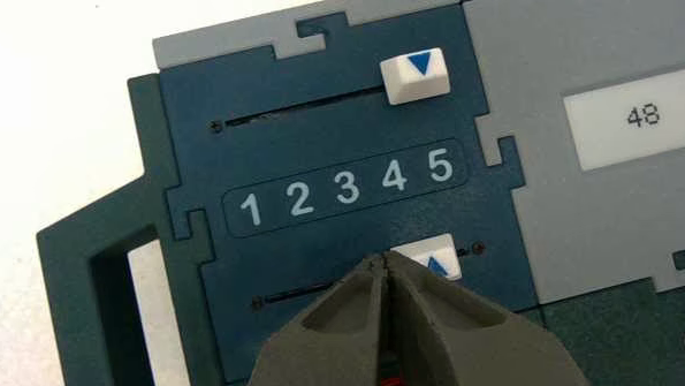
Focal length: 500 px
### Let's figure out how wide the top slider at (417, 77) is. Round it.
2 centimetres

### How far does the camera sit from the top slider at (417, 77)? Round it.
14 centimetres

